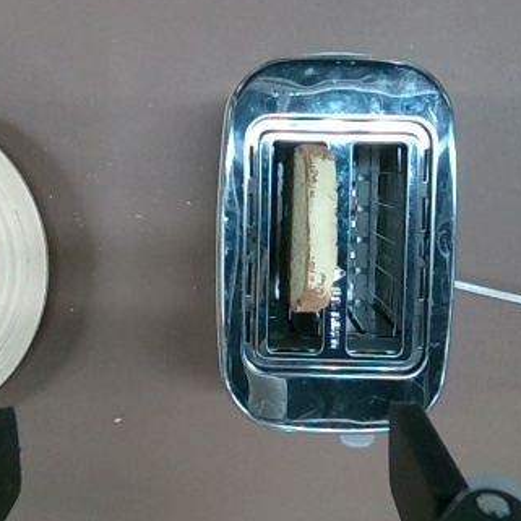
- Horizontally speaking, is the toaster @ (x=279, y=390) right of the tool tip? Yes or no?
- yes
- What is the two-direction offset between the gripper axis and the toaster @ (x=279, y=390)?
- Shift 3.6 cm to the right and 10.4 cm down.
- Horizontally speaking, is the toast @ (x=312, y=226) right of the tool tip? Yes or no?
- yes
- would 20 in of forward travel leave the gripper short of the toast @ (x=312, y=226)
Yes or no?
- no
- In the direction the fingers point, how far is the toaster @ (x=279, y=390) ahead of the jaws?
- Roughly 24.3 cm ahead of the tips.
